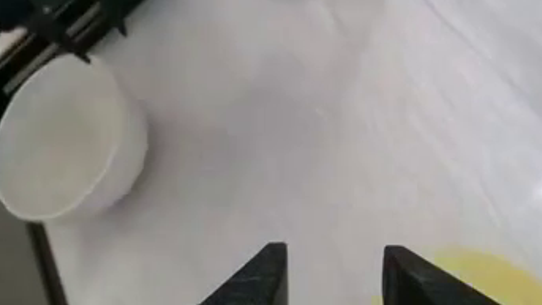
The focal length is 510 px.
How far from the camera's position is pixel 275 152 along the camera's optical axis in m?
0.427

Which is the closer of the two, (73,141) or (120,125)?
(120,125)

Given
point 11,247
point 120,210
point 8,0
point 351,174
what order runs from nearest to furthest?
point 8,0 < point 351,174 < point 120,210 < point 11,247

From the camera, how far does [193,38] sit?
0.509 metres

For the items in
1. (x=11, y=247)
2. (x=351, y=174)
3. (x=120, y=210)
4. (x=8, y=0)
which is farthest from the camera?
(x=11, y=247)

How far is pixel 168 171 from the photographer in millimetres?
470

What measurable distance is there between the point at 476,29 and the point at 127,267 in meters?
0.350

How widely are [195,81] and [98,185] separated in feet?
0.439

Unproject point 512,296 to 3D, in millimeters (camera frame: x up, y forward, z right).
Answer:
(-91, 314, 153)

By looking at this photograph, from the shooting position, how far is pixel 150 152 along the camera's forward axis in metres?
0.487

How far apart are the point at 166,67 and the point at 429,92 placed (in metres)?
0.257

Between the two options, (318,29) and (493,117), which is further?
(318,29)

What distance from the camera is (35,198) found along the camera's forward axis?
48.0 cm

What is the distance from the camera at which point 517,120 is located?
0.350 m

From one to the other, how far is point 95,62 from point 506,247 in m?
0.384

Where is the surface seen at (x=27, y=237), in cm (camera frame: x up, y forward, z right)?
(-9.3, 56.4, -26.4)

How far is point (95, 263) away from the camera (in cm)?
47.4

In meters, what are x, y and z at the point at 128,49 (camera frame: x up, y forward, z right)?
(0.105, 0.544, -0.146)

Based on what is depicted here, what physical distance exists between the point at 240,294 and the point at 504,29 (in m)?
0.362

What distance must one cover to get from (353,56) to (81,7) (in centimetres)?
31.0

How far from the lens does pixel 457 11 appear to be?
396mm

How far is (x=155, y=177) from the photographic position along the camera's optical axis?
0.475 meters

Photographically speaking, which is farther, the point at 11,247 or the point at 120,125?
the point at 11,247
